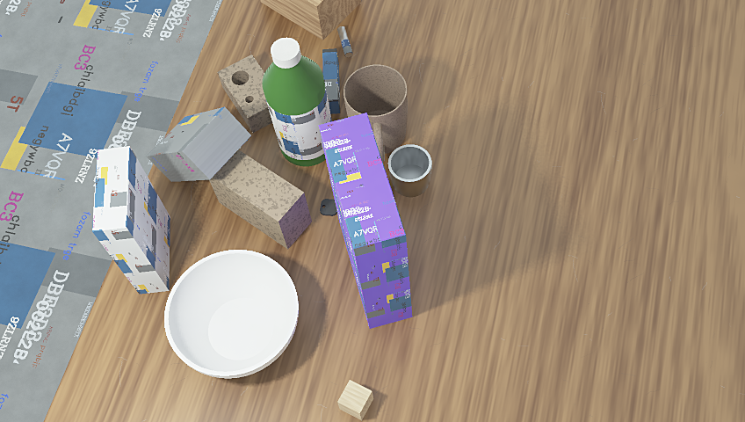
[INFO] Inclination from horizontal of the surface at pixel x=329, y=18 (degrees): 90
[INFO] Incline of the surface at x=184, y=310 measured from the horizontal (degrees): 61
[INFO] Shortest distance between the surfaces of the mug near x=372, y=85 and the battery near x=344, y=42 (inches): 3.5
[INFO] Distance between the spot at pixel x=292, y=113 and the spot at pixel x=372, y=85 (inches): 5.1
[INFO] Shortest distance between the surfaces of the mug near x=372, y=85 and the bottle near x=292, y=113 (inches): 0.7
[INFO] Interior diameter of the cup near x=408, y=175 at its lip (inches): 1.7
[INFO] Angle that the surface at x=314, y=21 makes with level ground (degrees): 90
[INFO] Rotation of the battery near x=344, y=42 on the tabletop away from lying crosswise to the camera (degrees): 76
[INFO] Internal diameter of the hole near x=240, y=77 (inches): 0.9
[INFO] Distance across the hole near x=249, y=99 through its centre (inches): 0.4
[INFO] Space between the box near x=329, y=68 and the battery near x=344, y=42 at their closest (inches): 0.4
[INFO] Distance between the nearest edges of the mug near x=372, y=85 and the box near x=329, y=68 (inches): 0.9
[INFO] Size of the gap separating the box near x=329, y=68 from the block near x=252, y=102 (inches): 1.9
